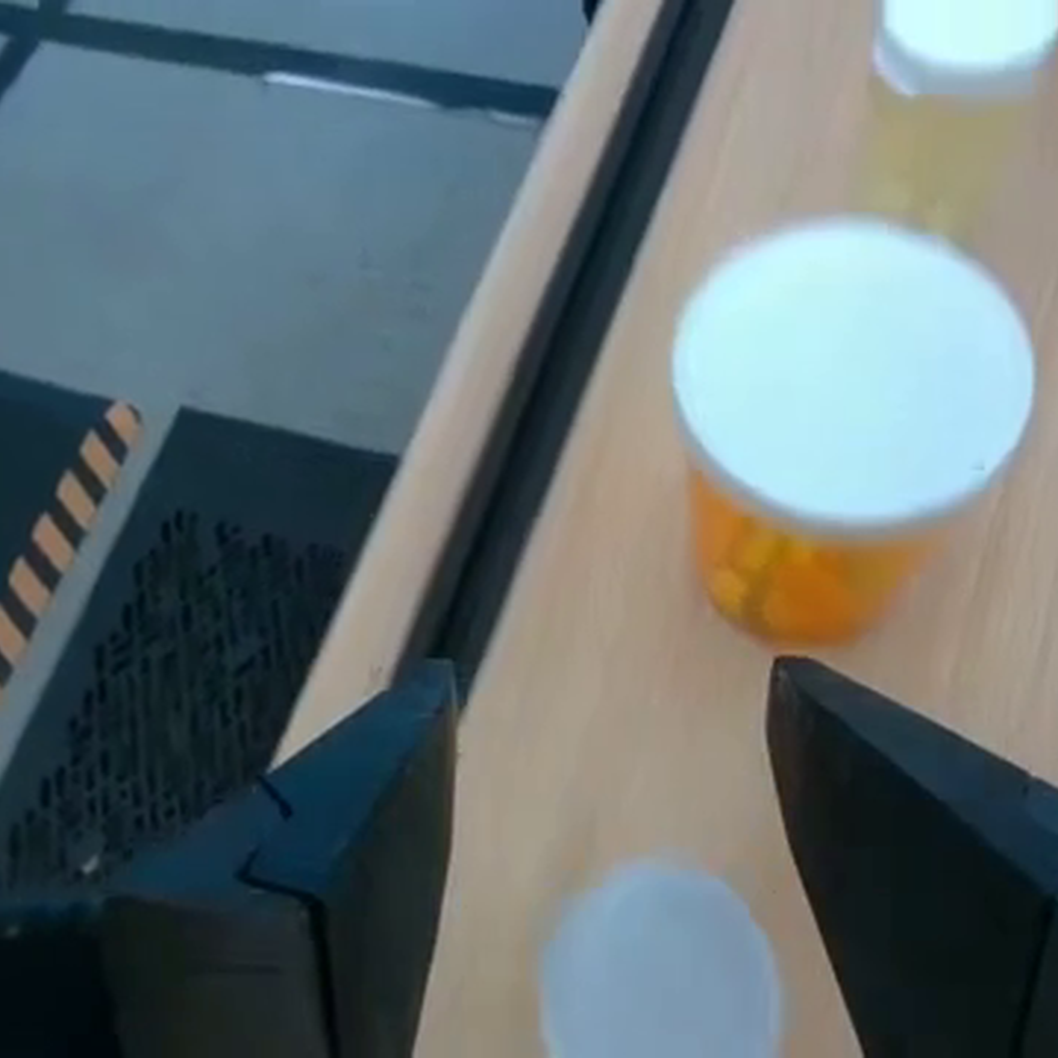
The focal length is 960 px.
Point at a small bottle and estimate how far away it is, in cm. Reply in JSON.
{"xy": [962, 48], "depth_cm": 14.2}
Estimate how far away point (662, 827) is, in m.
0.163
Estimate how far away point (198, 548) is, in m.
0.557
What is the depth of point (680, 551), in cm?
18.1
